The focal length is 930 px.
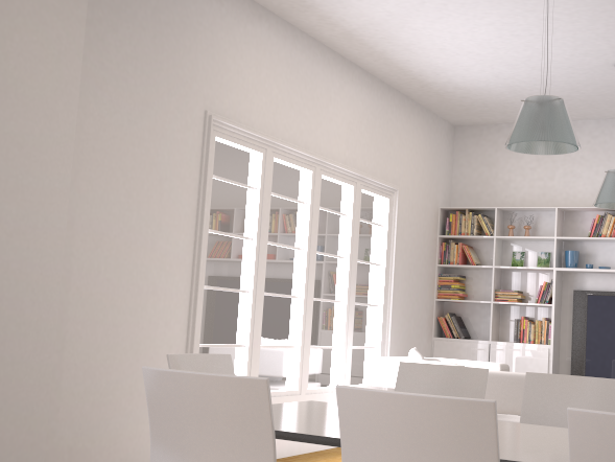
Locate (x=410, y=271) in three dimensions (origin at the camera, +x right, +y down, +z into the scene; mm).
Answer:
(1093, 424, 9750)

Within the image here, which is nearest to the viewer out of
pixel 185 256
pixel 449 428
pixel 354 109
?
pixel 449 428

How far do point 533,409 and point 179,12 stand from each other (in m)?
3.56

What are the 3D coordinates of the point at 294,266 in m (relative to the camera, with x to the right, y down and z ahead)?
(-0.10, 0.29, 7.73)

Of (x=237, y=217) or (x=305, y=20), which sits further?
(x=305, y=20)

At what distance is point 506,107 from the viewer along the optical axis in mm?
9787

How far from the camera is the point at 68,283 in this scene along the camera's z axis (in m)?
5.38

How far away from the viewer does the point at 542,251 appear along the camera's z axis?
10103 millimetres

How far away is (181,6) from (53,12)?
140cm

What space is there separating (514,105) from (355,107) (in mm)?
2060

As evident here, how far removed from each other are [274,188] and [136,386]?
7.13 ft

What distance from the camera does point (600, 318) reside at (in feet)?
31.6

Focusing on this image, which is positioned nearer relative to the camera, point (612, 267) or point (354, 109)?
point (354, 109)

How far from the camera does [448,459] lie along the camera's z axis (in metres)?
2.49

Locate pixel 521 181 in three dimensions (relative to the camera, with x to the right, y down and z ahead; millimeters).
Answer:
(2424, -561, 10402)

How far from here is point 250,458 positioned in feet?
9.27

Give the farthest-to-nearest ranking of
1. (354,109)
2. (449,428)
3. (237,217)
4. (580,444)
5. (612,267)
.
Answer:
(612,267)
(354,109)
(237,217)
(449,428)
(580,444)

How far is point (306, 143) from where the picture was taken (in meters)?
7.78

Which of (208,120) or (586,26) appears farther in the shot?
(586,26)

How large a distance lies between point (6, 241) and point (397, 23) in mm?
3832

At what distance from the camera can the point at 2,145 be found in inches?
185

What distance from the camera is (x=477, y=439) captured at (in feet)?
8.04

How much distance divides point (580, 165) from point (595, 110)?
0.71 meters
